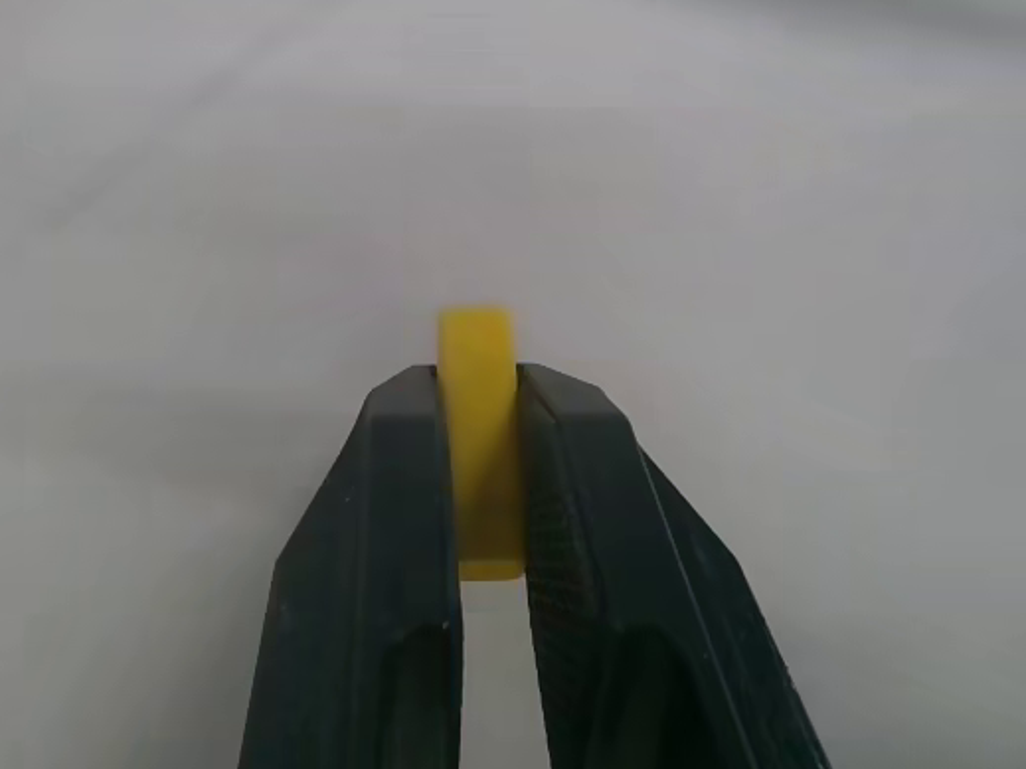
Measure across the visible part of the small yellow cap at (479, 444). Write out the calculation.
Real size ≈ 3.1 cm
Endpoints: (475, 306), (484, 579)
Size in the image = √((484 - 475)² + (579 - 306)²) = 273 px
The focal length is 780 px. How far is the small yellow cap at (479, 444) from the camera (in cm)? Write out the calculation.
Distance = focal length · real size / size in the image = 780 · 3.1 / 273 = 8.9 cm
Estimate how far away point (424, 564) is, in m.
0.062
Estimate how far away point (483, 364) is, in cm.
9.1
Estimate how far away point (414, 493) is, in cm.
6.9
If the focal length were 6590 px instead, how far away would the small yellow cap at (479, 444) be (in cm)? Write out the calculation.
Distance = focal length · real size / size in the image = 6590 · 3.1 / 273 = 74.8 cm
